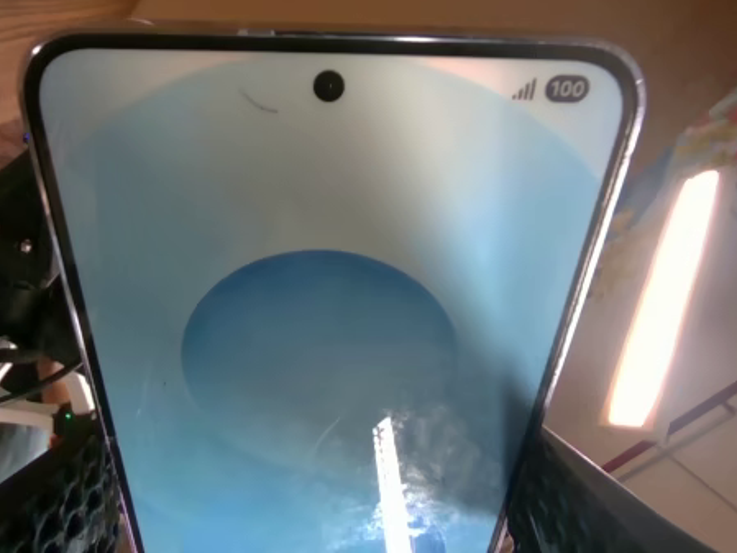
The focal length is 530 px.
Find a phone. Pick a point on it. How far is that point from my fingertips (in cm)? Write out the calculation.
Where the fingertips would meet: pixel (310, 447), depth ≈ 9.5 cm
Phone: pixel (332, 194), depth ≈ 6.6 cm
Forward = object depth − fingertip depth = 6.6 − 9.5 = -2.9 cm
Right of the fingertips ≈ 0.3 cm
Down from the fingertips ≈ -4.2 cm
Total distance = √(forward² + right² + down²) = √((-2.9)² + 0.3² + (-4.2)²) = 5.1 cm
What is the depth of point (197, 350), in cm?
7.8
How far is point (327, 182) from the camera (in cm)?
6.6
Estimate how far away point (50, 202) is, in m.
0.068
